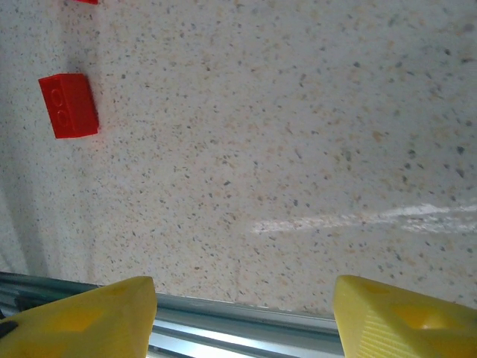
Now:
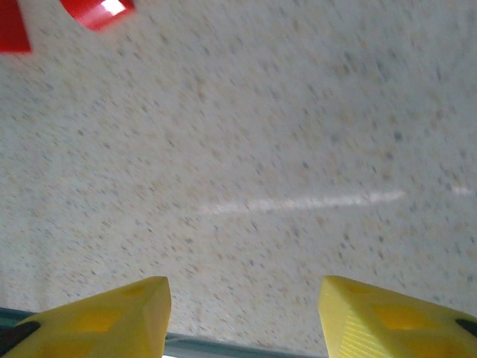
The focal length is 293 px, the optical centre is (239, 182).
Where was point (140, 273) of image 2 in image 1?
[178, 229]
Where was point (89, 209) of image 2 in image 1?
[131, 161]
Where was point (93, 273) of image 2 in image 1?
[134, 234]
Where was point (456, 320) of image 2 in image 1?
on the gripper
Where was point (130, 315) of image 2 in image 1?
on the gripper
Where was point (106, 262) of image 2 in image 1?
[146, 220]
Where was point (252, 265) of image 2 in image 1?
[296, 205]
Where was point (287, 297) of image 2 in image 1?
[338, 245]
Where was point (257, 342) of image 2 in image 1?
[303, 308]
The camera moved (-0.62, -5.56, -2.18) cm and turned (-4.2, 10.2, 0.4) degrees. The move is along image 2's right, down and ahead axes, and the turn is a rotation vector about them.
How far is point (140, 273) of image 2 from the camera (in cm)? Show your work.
In image 1: (178, 229)
Lens distortion: small
With the camera's turn undone = (178, 229) rotated by (4.2, -10.2, -0.4) degrees = (122, 210)
Disparity in y = 210 − 273 = -63 px
Pixels from centre = 210 − 182 = 28 px
Depth = (focal length × move down − pixels from centre × move ahead) / disparity = (293 × (-5.56) − 28 × (-2.18)) / (-63) = (-1629.08 − (-61.04)) / (-63) = -1568.04 / (-63) = 24.9 cm
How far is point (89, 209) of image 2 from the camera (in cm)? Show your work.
In image 1: (131, 161)
Lens distortion: small
With the camera's turn undone = (131, 161) rotated by (4.2, -10.2, -0.4) degrees = (65, 137)
Disparity in y = 137 − 209 = -72 px
Pixels from centre = 137 − 182 = -45 px
Depth = (focal length × move down − pixels from centre × move ahead) / disparity = (293 × (-5.56) − (-45) × (-2.18)) / (-72) = (-1629.08 − 98.1) / (-72) = -1727.18 / (-72) = 24.0 cm
